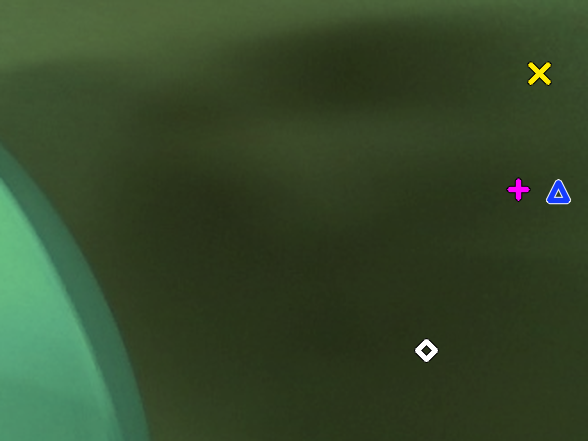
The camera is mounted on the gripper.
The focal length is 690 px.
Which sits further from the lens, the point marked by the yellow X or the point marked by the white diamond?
The point marked by the white diamond.

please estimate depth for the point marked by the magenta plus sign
253 millimeters.

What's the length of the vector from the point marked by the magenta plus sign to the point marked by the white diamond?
71 millimeters.

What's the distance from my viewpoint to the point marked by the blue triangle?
249 millimeters.

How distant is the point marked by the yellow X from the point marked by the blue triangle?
40 millimeters.

